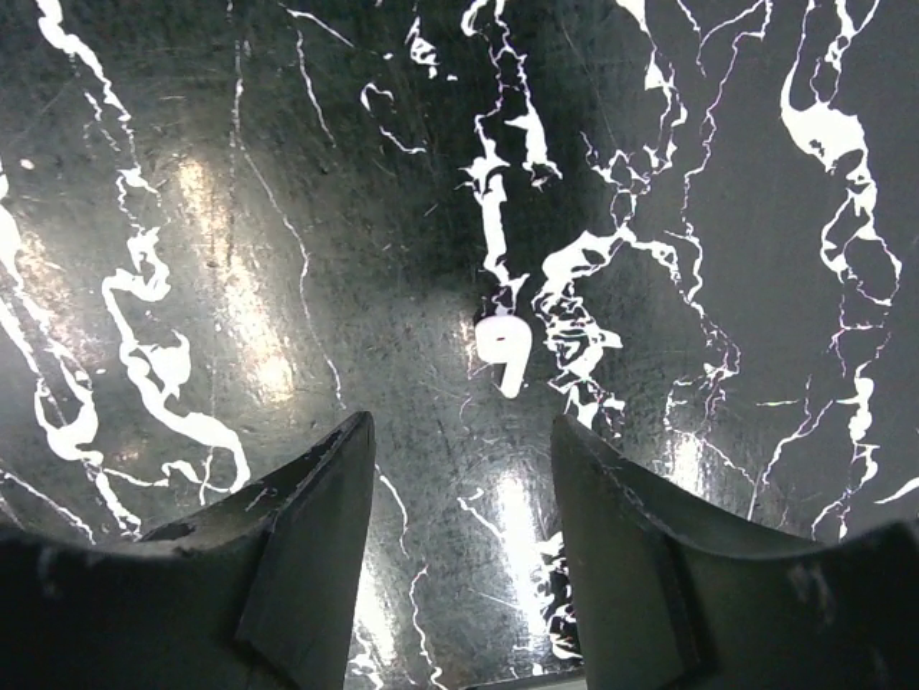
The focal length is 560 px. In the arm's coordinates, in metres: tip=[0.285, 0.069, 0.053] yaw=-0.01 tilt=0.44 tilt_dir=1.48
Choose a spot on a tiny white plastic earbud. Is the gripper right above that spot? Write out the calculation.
Tiny white plastic earbud: at (503, 337)
Going straight down, the gripper lands at: (454, 352)
Gap right in the image ≈ 0.016 m
Gap up in the image ≈ 0.007 m
Image right, in the arm's axes = (cos(yaw), sin(yaw)) = (cos(-0.01), sin(-0.01)) = (1.000, -0.010)
Image up, in the arm's axes = (-sin(yaw), cos(yaw)) = (0.010, 1.000)
Move = gap right × image right + gap up × image up = 0.016 × (1.000, -0.010) + 0.007 × (0.010, 1.000) = (0.016, 0.007) m
Target = tip + move = (0.285, 0.069) + (0.016, 0.007) = (0.301, 0.076) m
Distance to move = √(0.016² + 0.007²) = 0.017 m
Lined up (within 0.02 m)? 0.017 < 0.02, so yes
